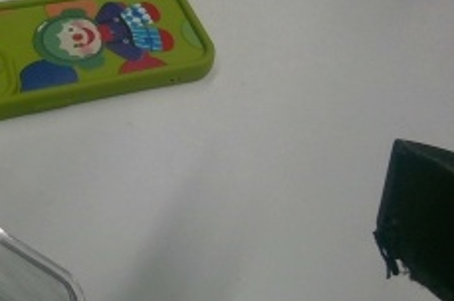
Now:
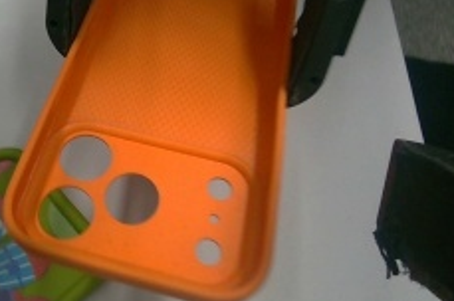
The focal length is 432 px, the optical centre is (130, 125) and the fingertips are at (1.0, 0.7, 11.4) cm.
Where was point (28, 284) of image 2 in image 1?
[156, 51]
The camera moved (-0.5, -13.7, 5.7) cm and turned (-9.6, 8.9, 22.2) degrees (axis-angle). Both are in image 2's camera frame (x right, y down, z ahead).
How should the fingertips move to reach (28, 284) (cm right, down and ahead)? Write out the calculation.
Same point in image 1: (156, 51)
Lens distortion: small
Without the rotation = (156, 51) rotated by (9.6, -8.9, -22.2) degrees = (44, -17)
Parallax in y = -17 - 284 = -301 px
Pixels from centre = -17 - 125 = -142 px
Depth = (focal length * move down - pixels from centre * move ahead) / parallax = (432 * (-13.7) - (-142) * 5.7) / (-301) = (-5918.4 - (-809.4)) / (-301) = -5109 / (-301) = 17.0 cm
Right of the camera = (x - centre x) * depth / focal length = (28 - 130) * 17.0 / 432 = -4.0 cm
Down from the camera = (y - centre y) * depth / focal length = (284 - 125) * 17.0 / 432 = 6.3 cm
From the fingertips = (right, down, depth) - fingertips = (-4.0, 6.3, 17.0) - (1.0, 0.7, 11.4) = (-5.0, 5.6, 5.6) cm
If I closed now, would that point be between the fingertips? no
